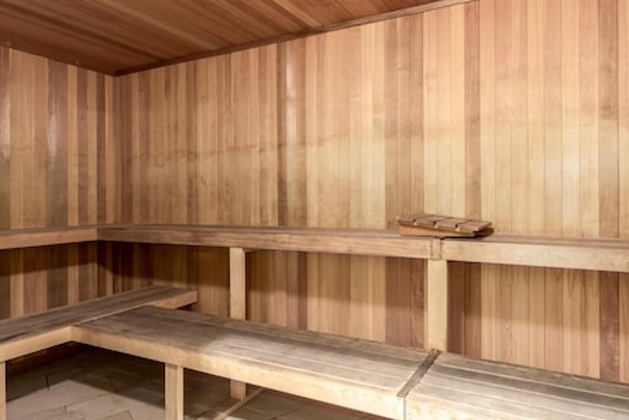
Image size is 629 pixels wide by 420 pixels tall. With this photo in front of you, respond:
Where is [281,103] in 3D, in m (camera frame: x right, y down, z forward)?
(-0.21, -0.69, 2.70)

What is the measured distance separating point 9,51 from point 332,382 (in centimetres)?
303

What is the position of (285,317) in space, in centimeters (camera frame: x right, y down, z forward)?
(-18, 68, 273)

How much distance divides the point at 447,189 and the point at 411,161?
0.25m

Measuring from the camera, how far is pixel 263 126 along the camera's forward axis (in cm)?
279

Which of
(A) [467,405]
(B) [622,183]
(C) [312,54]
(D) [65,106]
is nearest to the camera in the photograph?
(A) [467,405]

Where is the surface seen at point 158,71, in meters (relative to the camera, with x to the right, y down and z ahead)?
(-1.20, -1.08, 3.30)

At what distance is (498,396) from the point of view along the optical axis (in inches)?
54.8

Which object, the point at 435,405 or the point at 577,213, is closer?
the point at 435,405

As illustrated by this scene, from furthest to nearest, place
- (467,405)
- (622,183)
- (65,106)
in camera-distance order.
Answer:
(65,106)
(622,183)
(467,405)

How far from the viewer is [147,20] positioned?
8.08 ft

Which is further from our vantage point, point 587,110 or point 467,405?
point 587,110

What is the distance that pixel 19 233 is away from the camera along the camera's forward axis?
2654 millimetres

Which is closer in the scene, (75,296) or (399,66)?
(399,66)

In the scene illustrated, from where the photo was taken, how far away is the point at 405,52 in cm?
227

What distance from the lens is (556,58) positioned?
190 cm

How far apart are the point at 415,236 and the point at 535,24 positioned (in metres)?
1.17

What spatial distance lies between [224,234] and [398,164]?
3.49ft

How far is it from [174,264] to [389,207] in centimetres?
179

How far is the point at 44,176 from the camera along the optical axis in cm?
315

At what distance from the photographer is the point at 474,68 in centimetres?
209

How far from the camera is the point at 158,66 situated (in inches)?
130

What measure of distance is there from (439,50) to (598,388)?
5.51 feet
